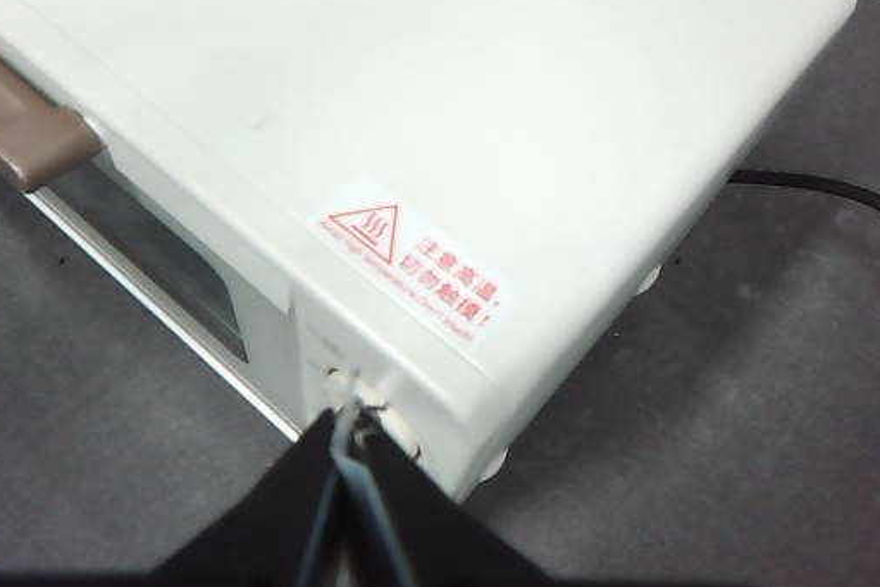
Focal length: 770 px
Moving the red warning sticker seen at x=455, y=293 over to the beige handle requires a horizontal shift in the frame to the left.
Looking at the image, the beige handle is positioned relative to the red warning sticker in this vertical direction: up.
